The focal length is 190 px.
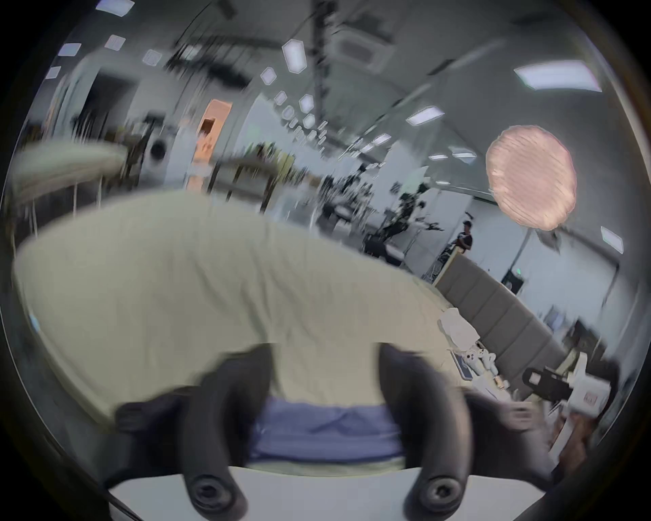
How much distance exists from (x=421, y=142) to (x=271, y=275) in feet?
23.273

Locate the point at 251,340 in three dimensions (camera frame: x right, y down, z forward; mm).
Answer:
(-146, 157, 339)

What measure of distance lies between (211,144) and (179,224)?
7.273 meters

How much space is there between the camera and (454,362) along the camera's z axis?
587 mm

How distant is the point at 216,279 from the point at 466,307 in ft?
4.576

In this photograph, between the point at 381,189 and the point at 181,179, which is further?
the point at 381,189

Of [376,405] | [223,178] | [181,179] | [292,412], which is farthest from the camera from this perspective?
[181,179]

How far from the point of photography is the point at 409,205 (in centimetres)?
273.6

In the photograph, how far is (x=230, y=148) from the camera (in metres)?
5.502

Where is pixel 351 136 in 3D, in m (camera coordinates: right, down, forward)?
(1.049, -5.130, 6.796)

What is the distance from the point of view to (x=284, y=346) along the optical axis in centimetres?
36.8

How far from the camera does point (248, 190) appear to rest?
1.590 meters

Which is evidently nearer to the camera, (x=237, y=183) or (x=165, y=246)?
(x=165, y=246)

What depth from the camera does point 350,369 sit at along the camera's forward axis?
15.25 inches

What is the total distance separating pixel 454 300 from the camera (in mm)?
1172

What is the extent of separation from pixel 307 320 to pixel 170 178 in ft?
9.548

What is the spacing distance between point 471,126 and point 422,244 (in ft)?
17.091

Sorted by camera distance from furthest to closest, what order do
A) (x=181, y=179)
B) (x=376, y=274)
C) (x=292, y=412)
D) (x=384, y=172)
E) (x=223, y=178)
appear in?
(x=384, y=172) > (x=181, y=179) > (x=223, y=178) > (x=376, y=274) > (x=292, y=412)

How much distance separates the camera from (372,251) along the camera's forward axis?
2924 mm

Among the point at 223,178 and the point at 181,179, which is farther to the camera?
the point at 181,179

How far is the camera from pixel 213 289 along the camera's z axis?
402mm

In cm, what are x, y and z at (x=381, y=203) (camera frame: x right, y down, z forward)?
(184.4, -189.6, 601.7)

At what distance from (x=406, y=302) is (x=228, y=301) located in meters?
0.790
